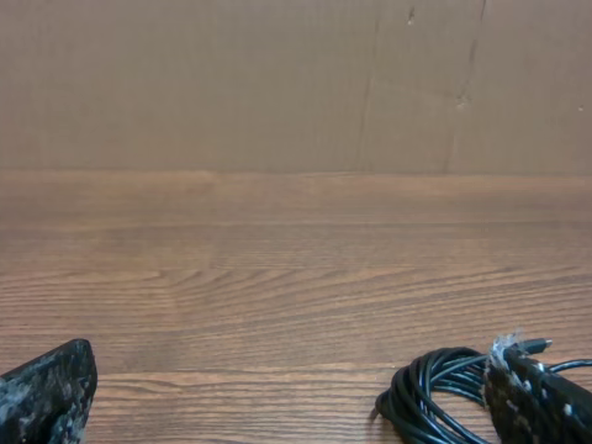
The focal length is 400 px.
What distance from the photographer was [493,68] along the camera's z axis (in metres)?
0.580

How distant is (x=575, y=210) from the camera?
0.554 metres

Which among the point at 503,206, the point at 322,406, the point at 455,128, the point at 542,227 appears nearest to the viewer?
the point at 322,406

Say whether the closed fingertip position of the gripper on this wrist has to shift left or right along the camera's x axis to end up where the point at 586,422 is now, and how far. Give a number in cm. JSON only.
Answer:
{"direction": "right", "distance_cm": 4.8}

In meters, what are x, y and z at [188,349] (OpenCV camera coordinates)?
(-0.084, 0.099, 0.311)

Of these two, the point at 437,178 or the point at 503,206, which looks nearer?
the point at 503,206

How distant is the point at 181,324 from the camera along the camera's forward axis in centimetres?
33.3

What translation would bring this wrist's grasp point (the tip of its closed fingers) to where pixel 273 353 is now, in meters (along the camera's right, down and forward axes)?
(-0.017, 0.068, 0.216)

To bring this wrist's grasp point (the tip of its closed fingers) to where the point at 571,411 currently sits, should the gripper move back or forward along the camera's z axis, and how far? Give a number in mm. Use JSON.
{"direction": "back", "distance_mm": 28}

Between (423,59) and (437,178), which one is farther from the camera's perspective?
(437,178)

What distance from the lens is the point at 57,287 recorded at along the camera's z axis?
36.7 cm

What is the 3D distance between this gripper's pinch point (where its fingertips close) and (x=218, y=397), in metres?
0.207

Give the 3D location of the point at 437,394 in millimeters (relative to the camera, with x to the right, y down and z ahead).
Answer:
(101, 123, 285)

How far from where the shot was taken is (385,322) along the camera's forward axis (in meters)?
0.347

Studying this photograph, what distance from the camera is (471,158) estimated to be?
0.643 m

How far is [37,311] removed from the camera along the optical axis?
13.34 inches

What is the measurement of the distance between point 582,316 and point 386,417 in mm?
242

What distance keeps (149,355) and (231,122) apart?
37.5 centimetres

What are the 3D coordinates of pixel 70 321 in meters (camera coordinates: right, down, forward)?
(-0.187, 0.082, 0.331)

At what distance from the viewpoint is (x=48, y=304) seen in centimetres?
34.7

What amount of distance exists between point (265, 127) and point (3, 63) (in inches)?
14.00

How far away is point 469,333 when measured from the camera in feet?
1.114

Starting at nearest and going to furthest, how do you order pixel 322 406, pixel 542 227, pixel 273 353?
pixel 322 406 < pixel 273 353 < pixel 542 227

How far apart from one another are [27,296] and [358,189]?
0.415 metres

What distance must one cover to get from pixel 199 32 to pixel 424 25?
1.001 ft

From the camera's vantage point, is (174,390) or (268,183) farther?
(268,183)

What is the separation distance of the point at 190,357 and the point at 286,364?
74 mm
